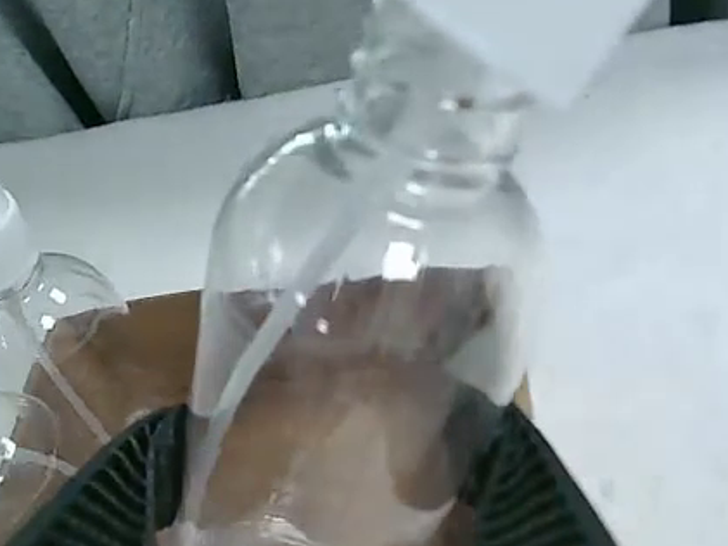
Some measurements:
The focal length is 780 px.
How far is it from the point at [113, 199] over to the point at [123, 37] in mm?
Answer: 90
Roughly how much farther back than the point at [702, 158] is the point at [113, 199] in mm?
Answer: 77
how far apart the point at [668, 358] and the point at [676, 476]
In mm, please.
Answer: 42
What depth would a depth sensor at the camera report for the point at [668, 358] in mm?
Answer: 259
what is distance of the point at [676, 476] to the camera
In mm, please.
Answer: 231
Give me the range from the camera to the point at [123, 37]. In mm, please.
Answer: 415
